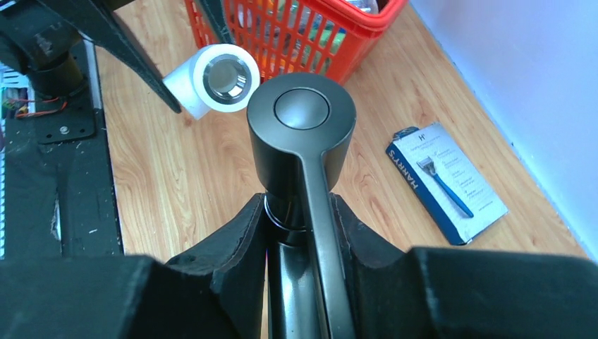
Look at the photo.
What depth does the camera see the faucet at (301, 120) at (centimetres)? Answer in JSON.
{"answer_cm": 8.1}
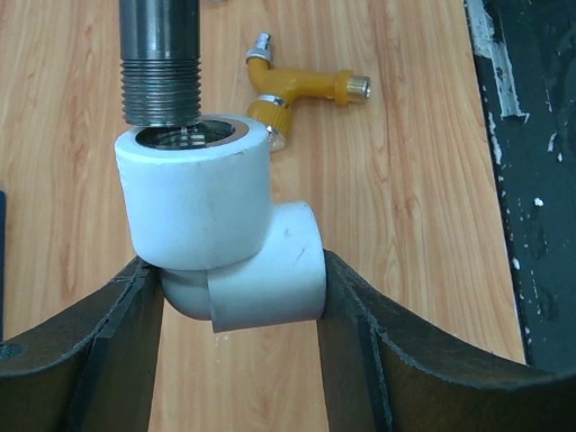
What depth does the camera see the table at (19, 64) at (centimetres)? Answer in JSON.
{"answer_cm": 52.5}
